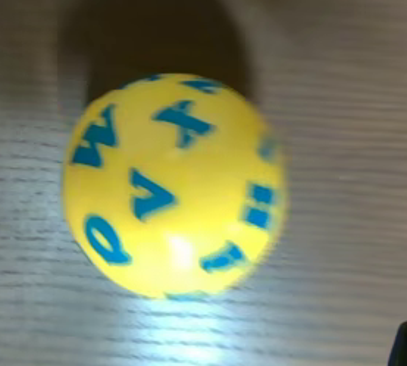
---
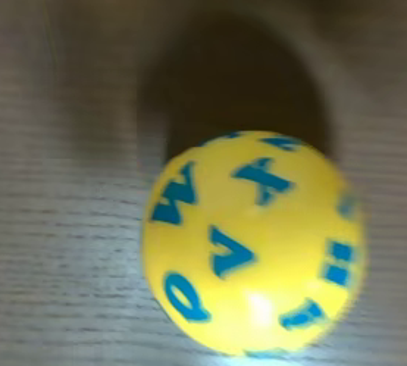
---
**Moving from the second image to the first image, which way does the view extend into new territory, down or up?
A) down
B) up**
A

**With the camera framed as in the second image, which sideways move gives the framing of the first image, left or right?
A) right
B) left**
A

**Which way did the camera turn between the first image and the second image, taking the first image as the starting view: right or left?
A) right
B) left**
B

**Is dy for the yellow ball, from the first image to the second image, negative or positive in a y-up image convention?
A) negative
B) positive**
A

